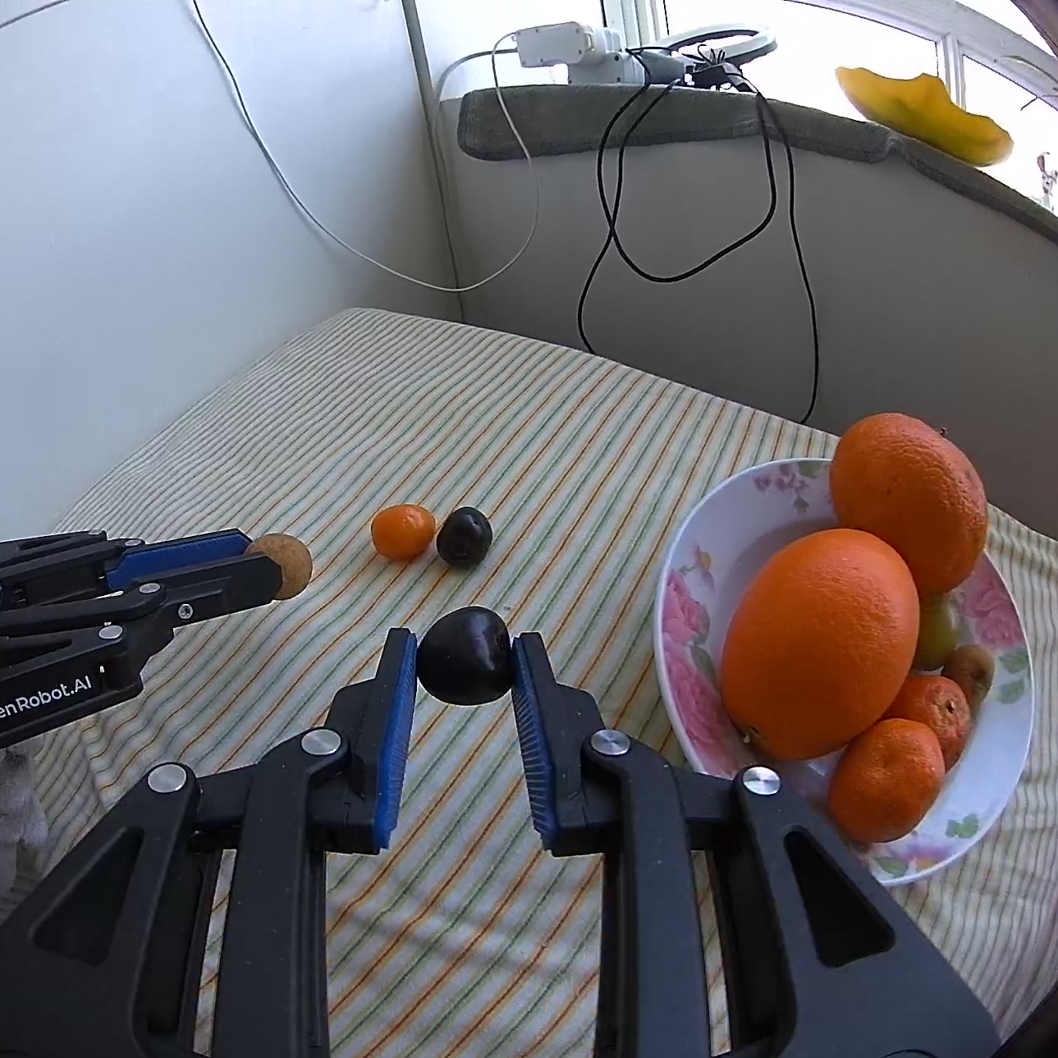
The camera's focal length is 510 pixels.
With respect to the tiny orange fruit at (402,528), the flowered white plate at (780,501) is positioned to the right in the frame.
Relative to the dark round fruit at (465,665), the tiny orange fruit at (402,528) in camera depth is farther.
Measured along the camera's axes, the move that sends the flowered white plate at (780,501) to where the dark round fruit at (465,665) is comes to 5 inches to the left, 2 inches down and 3 inches back.
